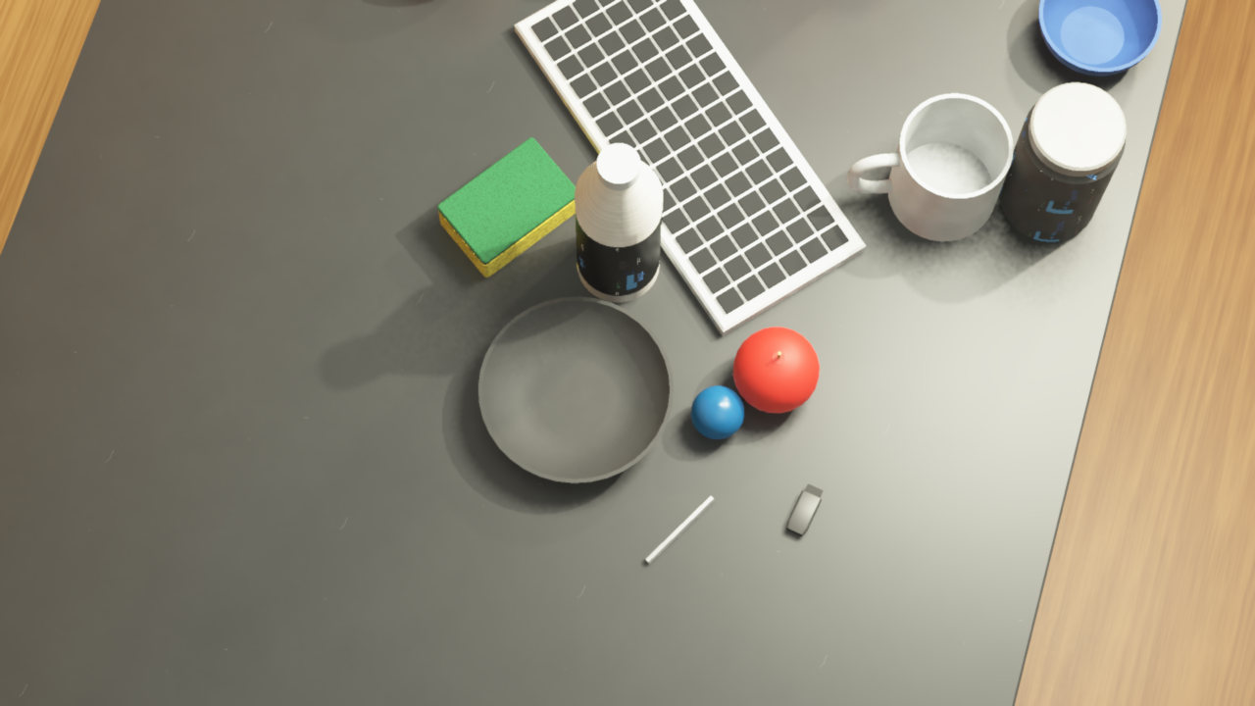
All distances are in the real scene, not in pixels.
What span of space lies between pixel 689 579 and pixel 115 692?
0.42m

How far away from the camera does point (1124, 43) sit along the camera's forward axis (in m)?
2.02

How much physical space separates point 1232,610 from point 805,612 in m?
0.99

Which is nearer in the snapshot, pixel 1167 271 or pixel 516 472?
pixel 516 472

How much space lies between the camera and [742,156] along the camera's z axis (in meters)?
1.98

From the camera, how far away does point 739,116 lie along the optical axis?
1989 mm

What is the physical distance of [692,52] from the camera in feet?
6.57

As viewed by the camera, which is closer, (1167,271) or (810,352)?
(810,352)

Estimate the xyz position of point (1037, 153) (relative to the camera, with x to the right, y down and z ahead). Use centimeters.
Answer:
(29.6, -14.4, 185.1)

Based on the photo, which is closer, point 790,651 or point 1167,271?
point 790,651

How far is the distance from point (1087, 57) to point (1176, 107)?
93.0cm

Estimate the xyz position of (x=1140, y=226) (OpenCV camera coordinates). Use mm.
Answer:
(573, -142, 2863)

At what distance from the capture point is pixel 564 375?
1933 millimetres

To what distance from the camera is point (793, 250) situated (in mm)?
1951

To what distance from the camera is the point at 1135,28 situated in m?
2.02

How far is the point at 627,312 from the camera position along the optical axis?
1.92 meters

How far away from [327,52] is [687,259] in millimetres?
333

